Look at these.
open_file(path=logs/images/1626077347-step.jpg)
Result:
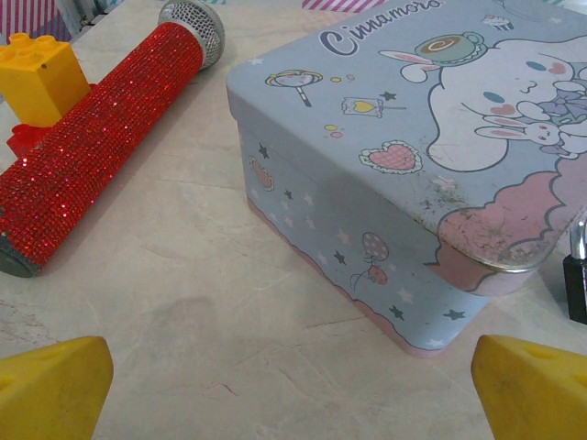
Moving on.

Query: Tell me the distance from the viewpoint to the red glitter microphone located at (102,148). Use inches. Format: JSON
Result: {"estimate_in": 7}
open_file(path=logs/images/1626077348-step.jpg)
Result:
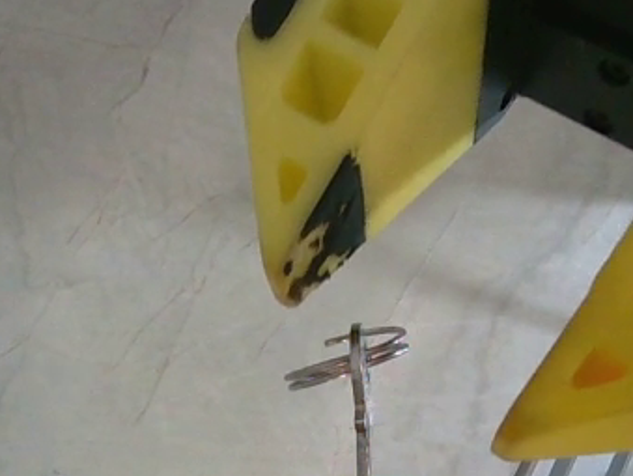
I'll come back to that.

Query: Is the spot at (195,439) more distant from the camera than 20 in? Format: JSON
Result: {"estimate": false}
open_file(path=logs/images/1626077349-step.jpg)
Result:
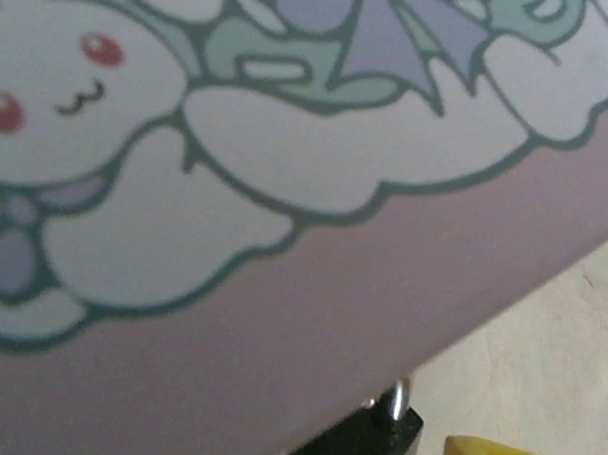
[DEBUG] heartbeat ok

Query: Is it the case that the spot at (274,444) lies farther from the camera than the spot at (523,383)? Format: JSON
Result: {"estimate": false}
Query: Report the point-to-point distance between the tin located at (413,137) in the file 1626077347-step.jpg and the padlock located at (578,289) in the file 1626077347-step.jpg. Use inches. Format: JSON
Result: {"estimate_in": 4}
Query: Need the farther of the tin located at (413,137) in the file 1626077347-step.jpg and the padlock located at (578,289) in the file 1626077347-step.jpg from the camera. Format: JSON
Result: {"estimate": "padlock"}
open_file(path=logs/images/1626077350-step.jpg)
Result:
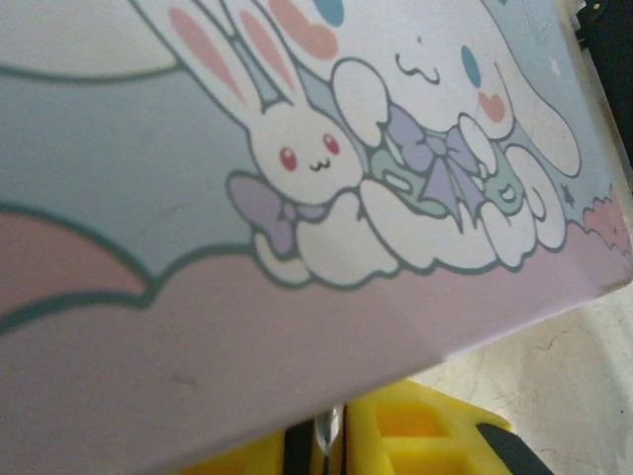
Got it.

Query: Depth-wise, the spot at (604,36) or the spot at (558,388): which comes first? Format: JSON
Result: {"estimate": "spot at (558,388)"}
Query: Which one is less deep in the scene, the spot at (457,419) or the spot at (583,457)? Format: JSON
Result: {"estimate": "spot at (457,419)"}
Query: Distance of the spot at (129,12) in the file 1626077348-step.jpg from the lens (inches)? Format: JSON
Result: {"estimate_in": 12}
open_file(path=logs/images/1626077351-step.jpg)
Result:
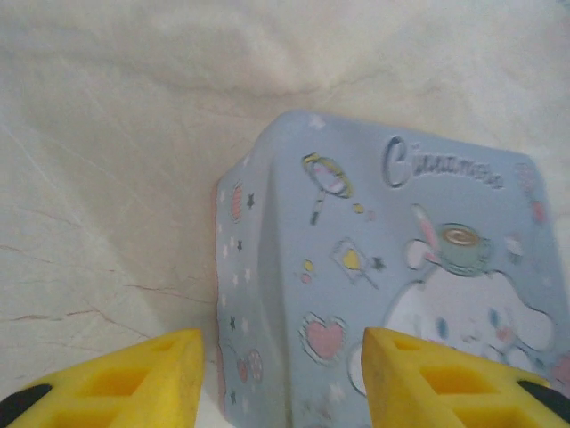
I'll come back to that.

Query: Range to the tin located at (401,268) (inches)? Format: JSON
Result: {"estimate_in": 5}
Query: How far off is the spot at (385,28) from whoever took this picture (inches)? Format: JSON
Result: {"estimate_in": 11}
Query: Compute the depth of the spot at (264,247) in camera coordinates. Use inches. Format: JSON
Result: {"estimate_in": 5}
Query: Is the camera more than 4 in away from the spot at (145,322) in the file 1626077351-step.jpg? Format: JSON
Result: {"estimate": true}
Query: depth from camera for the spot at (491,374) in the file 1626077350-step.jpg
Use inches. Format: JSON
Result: {"estimate_in": 7}
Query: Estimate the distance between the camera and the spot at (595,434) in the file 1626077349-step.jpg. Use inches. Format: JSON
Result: {"estimate_in": 5}
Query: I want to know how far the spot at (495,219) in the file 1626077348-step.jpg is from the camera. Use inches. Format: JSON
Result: {"estimate_in": 14}
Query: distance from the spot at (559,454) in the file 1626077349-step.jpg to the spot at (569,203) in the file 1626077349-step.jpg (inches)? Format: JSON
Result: {"estimate_in": 4}
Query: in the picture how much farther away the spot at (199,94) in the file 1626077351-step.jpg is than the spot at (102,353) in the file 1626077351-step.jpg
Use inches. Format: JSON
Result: {"estimate_in": 2}
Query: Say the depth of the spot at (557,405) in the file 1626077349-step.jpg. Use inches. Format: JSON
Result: {"estimate_in": 5}
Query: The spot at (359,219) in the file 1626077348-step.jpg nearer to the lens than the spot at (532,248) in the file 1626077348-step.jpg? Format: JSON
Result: {"estimate": true}
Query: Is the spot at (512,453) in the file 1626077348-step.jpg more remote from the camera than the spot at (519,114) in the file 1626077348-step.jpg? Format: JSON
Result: {"estimate": false}
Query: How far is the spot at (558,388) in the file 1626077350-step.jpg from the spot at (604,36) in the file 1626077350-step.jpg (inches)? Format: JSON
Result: {"estimate_in": 19}
